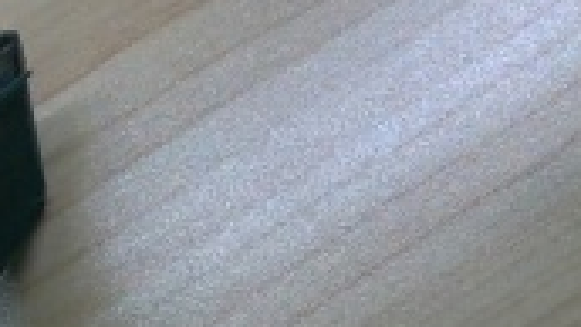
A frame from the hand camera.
What's the z-distance of pixel 143,325 from the camera in millimetres?
97 mm
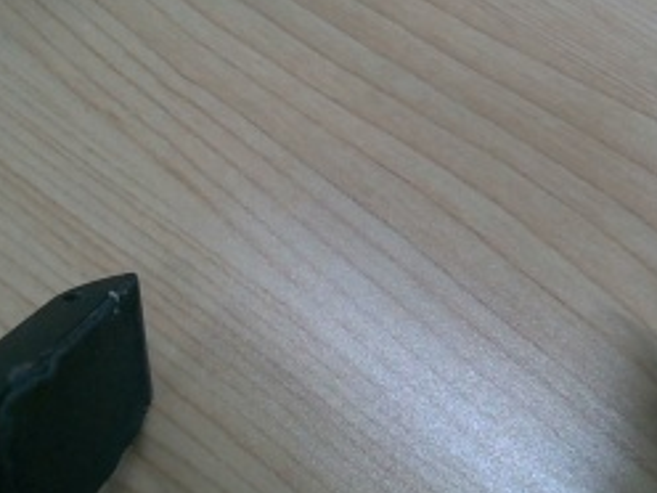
What's the z-distance of pixel 345,398 from the camera in millimetres?
98 mm
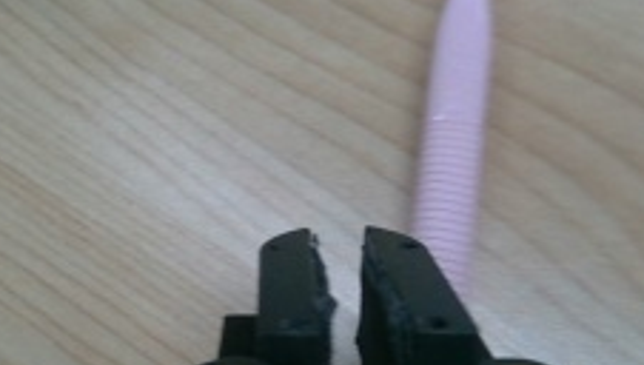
What's the z-distance of pixel 240,32 from the camera in millimetres?
166 mm
